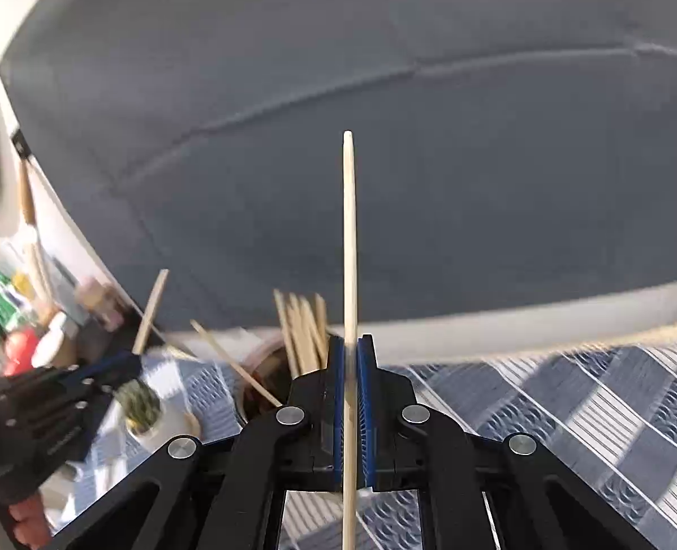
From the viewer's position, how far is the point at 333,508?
30.7 centimetres

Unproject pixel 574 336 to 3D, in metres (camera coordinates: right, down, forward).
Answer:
(0.293, 0.079, 0.356)

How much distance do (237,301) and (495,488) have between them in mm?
481

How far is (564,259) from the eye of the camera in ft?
1.106

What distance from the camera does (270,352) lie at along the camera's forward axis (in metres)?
0.292

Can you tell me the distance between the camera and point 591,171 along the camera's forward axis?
260 mm

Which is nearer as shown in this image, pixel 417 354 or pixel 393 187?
pixel 393 187

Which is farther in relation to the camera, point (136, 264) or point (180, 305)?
point (180, 305)

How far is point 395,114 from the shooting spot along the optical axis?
275 millimetres

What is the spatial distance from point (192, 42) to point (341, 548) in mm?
512

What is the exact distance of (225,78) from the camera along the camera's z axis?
0.912ft

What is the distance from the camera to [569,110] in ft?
0.753

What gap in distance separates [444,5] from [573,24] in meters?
0.111

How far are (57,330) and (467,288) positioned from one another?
2.360 feet

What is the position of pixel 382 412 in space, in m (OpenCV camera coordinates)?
(0.011, 0.035, 0.085)

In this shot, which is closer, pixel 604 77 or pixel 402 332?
pixel 604 77

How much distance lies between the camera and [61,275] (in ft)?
1.922
